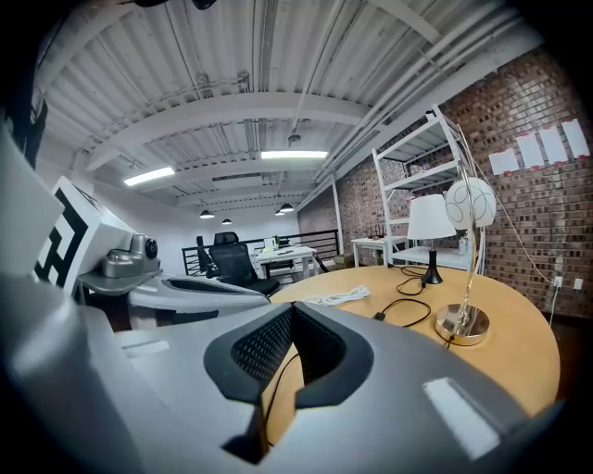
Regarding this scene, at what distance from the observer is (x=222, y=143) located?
231.0 centimetres

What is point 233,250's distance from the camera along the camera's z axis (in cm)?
170.6

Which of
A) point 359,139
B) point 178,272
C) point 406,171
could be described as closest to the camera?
point 406,171

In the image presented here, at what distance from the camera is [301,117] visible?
5.345ft

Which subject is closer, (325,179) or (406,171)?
(406,171)

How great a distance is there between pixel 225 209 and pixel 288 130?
12.848 feet

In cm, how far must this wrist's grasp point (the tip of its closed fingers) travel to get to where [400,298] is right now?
51.4

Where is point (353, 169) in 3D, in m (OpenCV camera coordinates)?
(1.336, -1.493, 2.956)

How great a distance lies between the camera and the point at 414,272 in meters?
0.571

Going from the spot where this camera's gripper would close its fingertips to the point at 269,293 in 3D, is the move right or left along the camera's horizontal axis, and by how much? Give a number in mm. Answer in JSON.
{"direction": "left", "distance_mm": 272}

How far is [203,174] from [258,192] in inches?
78.11

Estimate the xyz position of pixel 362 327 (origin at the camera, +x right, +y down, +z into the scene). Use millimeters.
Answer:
(35, 50, 62)

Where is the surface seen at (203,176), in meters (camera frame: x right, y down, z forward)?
(-2.289, -1.414, 2.921)

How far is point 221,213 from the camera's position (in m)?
5.015

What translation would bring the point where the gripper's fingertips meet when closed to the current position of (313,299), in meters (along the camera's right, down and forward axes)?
(0.074, 0.202, 0.400)

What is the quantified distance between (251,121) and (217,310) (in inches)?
108.99

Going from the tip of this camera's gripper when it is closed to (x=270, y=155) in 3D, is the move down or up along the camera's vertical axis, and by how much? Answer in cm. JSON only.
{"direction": "up", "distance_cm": 138.2}

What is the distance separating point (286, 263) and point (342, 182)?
262.9 centimetres

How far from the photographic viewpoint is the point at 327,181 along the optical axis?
160.69 inches

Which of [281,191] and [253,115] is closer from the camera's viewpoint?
[253,115]

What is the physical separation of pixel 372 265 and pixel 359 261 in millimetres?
418

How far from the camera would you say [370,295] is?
18.87 inches

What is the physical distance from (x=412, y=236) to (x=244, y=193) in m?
4.869

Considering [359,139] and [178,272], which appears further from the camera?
[178,272]

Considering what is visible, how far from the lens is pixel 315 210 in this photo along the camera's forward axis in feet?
17.231

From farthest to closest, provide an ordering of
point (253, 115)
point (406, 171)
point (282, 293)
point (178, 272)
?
point (178, 272) > point (406, 171) > point (253, 115) > point (282, 293)

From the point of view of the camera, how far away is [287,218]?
5.643 metres
